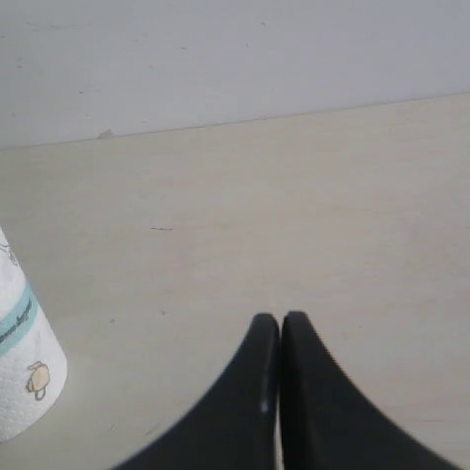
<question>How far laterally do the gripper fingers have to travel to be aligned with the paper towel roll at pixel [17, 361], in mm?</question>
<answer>Left by 157 mm</answer>
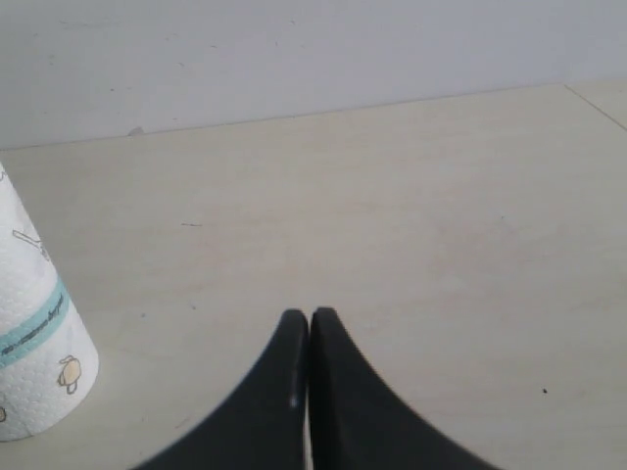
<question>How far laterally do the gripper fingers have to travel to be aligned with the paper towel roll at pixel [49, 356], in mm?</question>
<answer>Left by 157 mm</answer>
